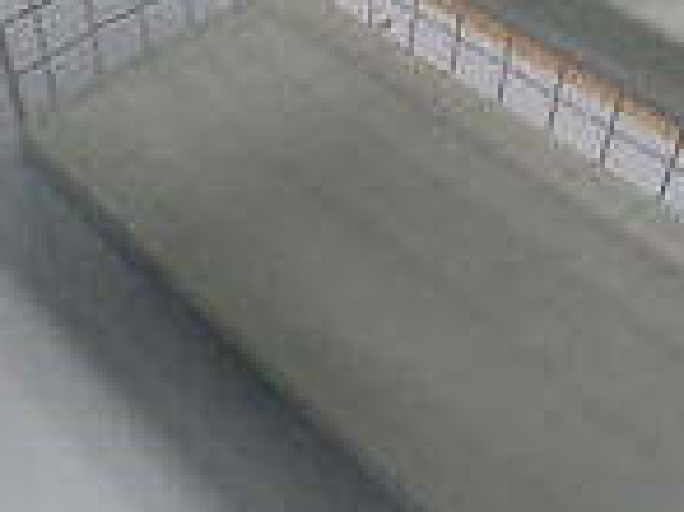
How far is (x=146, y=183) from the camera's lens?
387 millimetres

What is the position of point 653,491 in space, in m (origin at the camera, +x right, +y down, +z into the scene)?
(0.090, 0.068, 0.313)

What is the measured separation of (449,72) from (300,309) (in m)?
0.15

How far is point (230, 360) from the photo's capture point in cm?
35.5

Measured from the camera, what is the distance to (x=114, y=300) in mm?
371

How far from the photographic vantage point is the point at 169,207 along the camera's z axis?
380 mm

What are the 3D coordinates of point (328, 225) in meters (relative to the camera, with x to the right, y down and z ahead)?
(-0.006, -0.012, 0.376)

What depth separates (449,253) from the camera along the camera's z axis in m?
0.37

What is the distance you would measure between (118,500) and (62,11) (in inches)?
10.10

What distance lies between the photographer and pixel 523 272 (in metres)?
0.36

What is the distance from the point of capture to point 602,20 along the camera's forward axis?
0.521 feet

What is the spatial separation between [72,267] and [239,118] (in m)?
0.09

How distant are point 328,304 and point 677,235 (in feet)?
0.43

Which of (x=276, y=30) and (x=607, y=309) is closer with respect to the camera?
(x=607, y=309)

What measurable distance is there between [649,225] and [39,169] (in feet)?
0.79

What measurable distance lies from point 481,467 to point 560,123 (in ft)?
0.55

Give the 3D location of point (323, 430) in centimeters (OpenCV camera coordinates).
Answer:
(-0.7, 5.5, 33.4)

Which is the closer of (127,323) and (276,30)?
(127,323)

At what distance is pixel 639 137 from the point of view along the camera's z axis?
42.0cm

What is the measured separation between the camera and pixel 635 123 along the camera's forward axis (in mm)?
426
